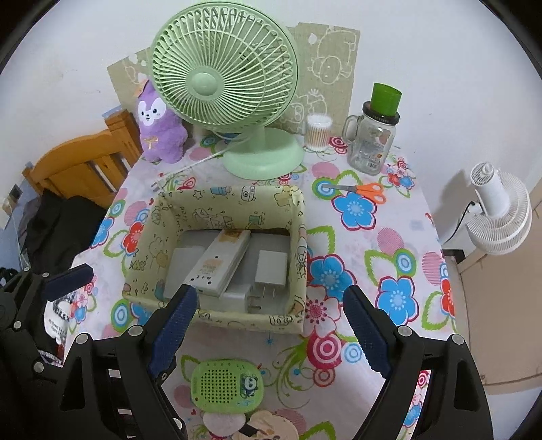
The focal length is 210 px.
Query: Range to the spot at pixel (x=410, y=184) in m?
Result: 0.376
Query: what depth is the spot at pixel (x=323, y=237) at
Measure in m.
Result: 0.320
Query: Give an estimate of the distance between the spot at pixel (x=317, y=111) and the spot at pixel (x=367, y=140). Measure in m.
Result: 0.164
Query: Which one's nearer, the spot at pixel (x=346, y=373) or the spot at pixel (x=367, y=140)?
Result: spot at pixel (x=346, y=373)
